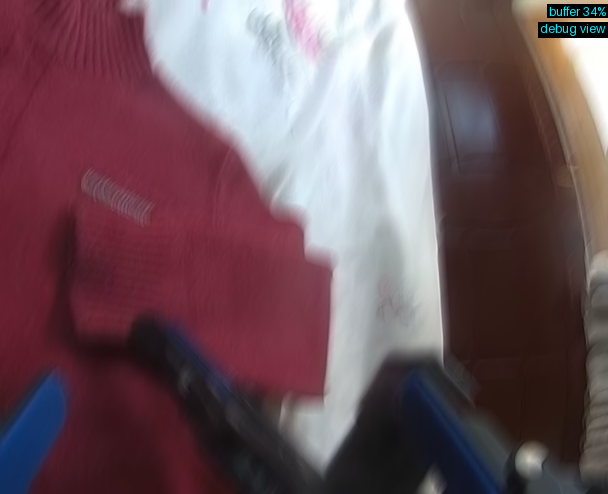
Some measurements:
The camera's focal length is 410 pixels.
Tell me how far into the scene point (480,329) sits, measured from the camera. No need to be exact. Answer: 957 millimetres
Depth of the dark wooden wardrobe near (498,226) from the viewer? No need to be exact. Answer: 1017 millimetres
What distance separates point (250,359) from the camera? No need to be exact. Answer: 286 millimetres
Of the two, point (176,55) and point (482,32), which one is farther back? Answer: point (482,32)
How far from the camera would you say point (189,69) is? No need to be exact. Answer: 316 millimetres
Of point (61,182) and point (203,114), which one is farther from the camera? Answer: point (203,114)
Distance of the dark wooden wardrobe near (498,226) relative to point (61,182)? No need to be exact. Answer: 1057 millimetres
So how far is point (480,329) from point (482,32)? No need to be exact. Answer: 990 millimetres
